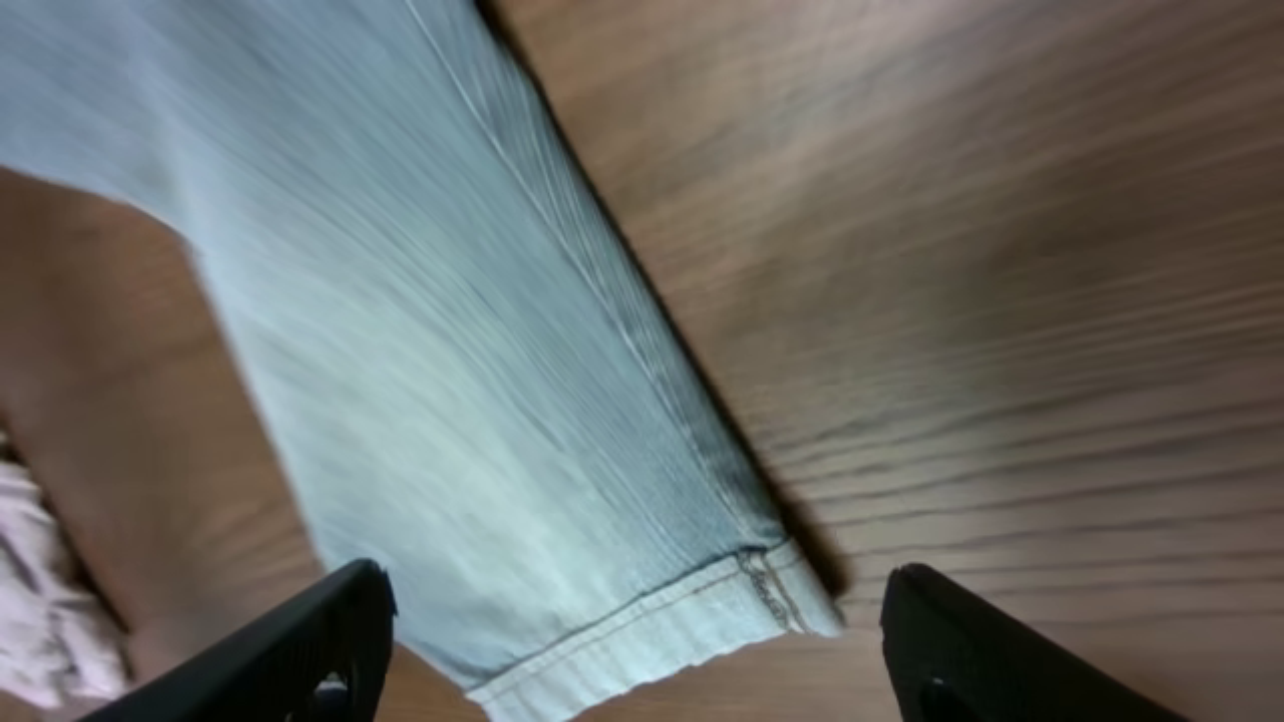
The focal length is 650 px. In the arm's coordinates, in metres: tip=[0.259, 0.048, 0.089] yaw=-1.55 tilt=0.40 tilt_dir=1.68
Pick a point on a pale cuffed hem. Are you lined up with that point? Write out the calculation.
Pale cuffed hem: pixel (751, 598)
Going straight down, the gripper lands at: (783, 328)
Gap right in the picture ≈ 0.000 m
Gap up in the picture ≈ -0.096 m
Picture right, in the arm's axes = (cos(yaw), sin(yaw)) = (cos(-1.55), sin(-1.55)) = (0.021, -1.000)
Picture up, in the arm's axes = (-sin(yaw), cos(yaw)) = (1.000, 0.021)
Move = gap right * picture right + gap up * picture up = 0.000 * (0.021, -1.000) + (-0.096) * (1.000, 0.021) = (-0.096, -0.002) m
New position = tip + move = (0.259, 0.048) + (-0.096, -0.002) = (0.163, 0.046) m
Length of the move = sqrt((-0.096)^2 + (-0.002)^2) = 0.096 m
Lined up (within 0.02 m)? 0.096 >= 0.02, so no
